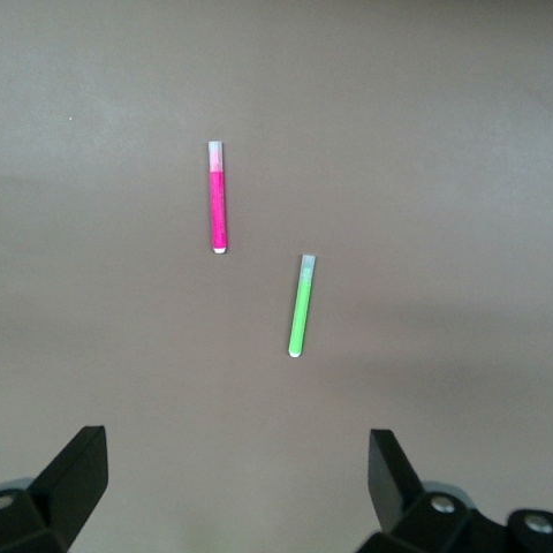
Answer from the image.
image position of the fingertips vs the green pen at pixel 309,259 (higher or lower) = lower
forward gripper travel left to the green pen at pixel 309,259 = 39.7 cm
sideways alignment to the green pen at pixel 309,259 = 6.0 cm right
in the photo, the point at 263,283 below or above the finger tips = above
